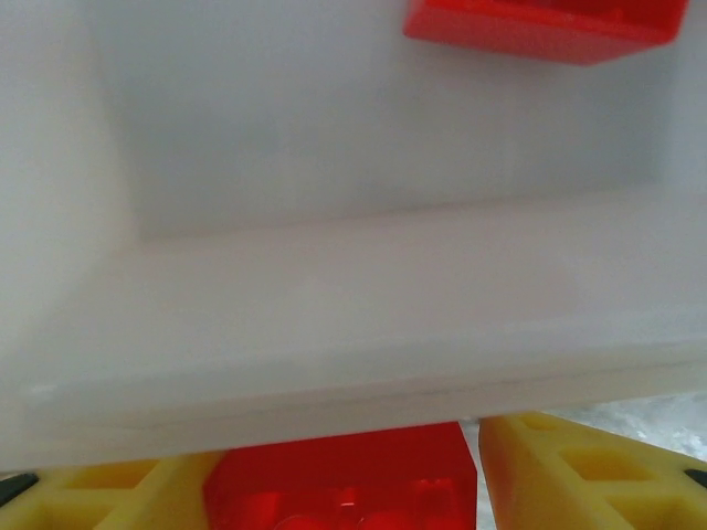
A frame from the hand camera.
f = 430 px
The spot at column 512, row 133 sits 8.0 centimeters from the camera.
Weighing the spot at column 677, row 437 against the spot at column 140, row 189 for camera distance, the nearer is the spot at column 140, row 189.
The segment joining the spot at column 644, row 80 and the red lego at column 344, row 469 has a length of 8.9 centimeters.
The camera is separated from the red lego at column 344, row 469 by 7.6 centimeters.
